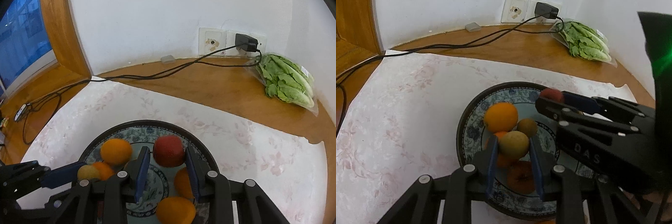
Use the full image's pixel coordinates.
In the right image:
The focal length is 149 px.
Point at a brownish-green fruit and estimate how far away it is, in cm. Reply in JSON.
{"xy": [527, 128], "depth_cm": 15.9}
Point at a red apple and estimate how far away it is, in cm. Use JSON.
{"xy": [550, 94], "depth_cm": 16.8}
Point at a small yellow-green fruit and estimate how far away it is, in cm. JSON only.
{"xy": [514, 146], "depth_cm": 11.2}
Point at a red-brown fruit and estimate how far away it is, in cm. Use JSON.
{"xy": [521, 176], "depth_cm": 11.8}
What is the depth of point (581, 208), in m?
0.05
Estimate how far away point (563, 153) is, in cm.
16.9
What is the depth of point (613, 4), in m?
0.42
